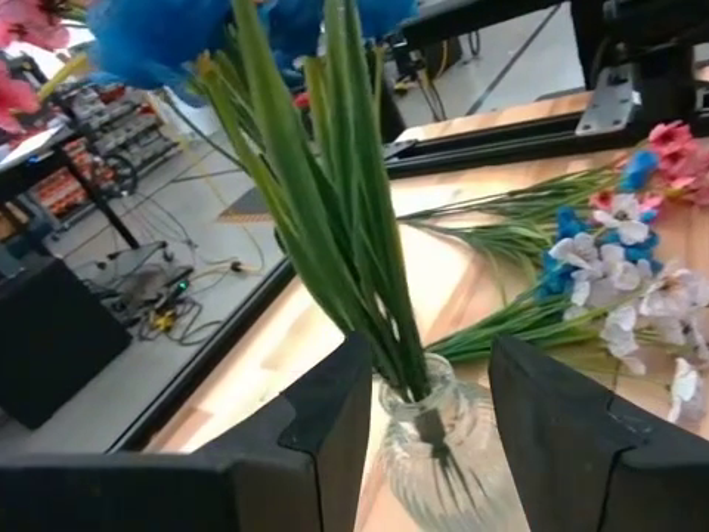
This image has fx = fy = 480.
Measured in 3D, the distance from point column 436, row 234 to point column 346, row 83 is 38.6 centimeters.
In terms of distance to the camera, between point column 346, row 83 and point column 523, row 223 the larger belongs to point column 523, row 223.
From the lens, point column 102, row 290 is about 310.1 centimeters away.
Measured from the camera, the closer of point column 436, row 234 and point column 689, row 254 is point column 689, row 254.
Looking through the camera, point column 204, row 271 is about 300.1 centimeters away.
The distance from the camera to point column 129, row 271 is 320.8 centimeters.
